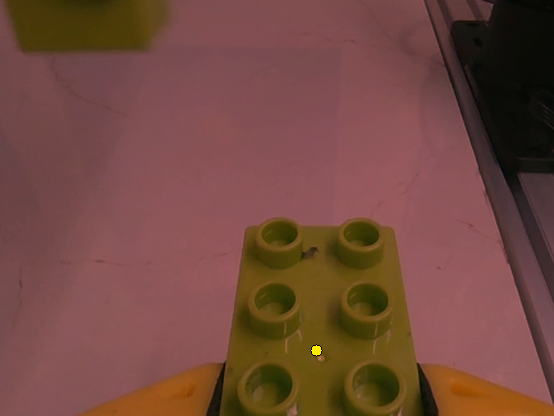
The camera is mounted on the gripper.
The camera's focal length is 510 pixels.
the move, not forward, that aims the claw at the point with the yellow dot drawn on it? 0.2 centimeters left; 1.5 centimeters up.
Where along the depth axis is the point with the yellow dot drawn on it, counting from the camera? About 8.3 centimeters.
